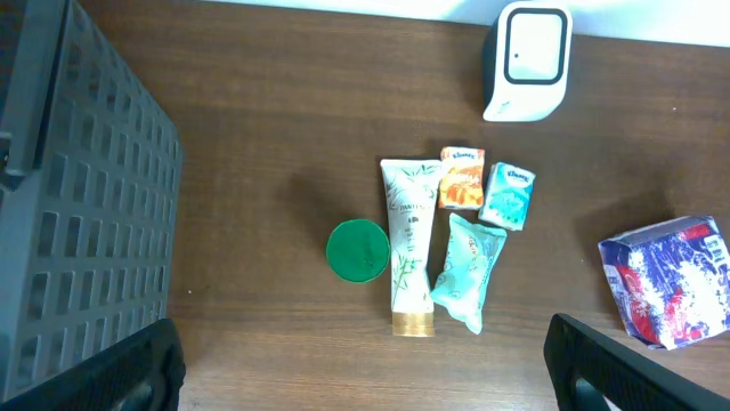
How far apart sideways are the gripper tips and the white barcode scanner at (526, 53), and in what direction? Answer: It's 7.4 inches right.
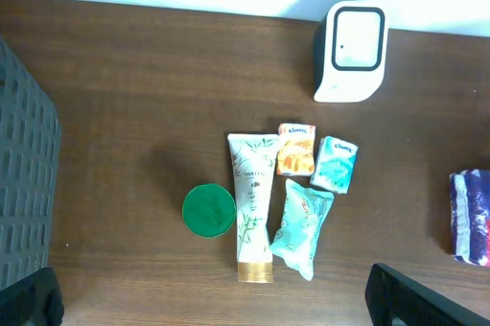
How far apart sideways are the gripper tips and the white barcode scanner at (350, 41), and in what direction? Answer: It's 7.4 inches right.
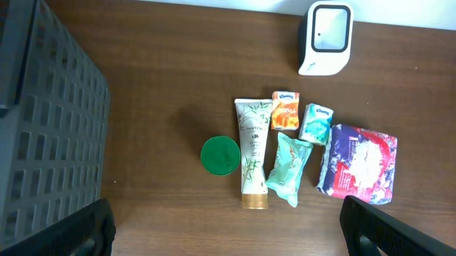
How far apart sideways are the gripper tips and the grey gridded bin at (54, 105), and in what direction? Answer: It's 8.1 inches left.
